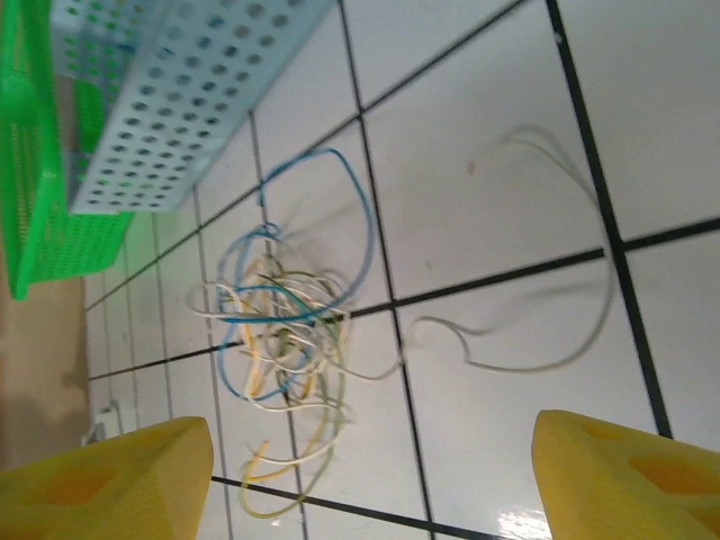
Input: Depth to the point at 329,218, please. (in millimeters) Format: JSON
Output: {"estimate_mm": 248}
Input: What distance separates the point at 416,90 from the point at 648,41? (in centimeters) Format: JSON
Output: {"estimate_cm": 9.2}
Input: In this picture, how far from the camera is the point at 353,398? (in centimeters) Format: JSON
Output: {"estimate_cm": 23.2}
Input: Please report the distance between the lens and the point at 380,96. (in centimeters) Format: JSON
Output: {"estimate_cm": 21.9}
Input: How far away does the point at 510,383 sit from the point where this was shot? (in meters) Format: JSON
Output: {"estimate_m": 0.169}
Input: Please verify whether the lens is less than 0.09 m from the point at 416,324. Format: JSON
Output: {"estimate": false}
